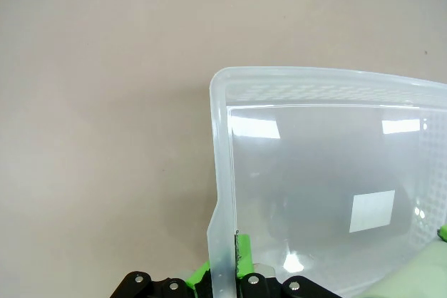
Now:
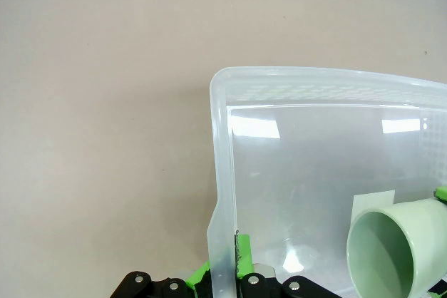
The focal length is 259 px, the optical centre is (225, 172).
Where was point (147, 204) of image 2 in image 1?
[147, 205]
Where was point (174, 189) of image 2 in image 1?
[174, 189]
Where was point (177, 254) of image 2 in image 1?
[177, 254]
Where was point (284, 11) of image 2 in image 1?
[284, 11]
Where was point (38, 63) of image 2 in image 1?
[38, 64]
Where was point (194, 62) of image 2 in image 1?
[193, 62]
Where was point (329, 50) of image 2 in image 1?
[329, 50]
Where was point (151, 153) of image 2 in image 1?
[151, 154]
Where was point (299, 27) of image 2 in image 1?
[299, 27]
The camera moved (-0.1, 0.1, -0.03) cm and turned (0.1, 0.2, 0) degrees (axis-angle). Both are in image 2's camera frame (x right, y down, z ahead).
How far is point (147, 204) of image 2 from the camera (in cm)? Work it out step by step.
Same point in image 1: (147, 205)
Lens distortion: small
With the camera's turn undone = (147, 205) rotated by (-0.1, -0.2, 0) degrees = (146, 205)
Parallax in x = 146 - 147 = -1 px, too small to triangulate
Estimated depth: about 23.6 cm
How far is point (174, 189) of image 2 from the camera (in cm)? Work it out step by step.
Same point in image 1: (174, 189)
Lens distortion: small
With the camera's turn undone = (174, 189) rotated by (-0.1, -0.2, 0) degrees = (173, 189)
Parallax in x = 173 - 174 = -1 px, too small to triangulate
Estimated depth: about 23.1 cm
